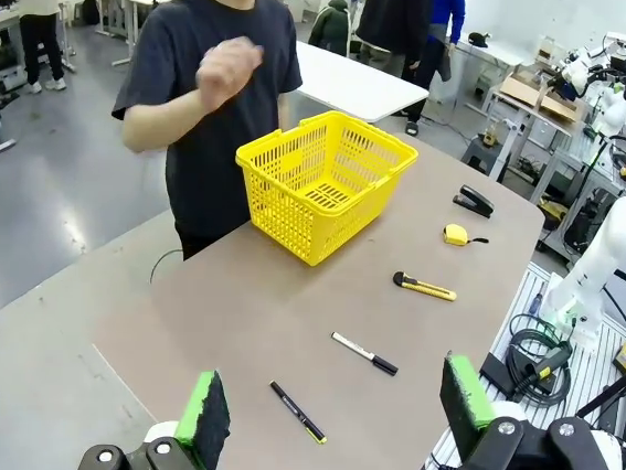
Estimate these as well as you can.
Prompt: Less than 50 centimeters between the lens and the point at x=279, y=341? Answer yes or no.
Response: No.

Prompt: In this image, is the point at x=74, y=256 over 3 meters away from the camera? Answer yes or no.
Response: No.

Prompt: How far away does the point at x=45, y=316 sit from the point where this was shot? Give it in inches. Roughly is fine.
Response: About 62 inches from the camera.

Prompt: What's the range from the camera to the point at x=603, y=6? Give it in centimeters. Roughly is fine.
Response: Estimated at 307 centimeters.

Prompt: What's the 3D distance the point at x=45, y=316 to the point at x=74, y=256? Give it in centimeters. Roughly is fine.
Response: Somewhere around 40 centimeters.

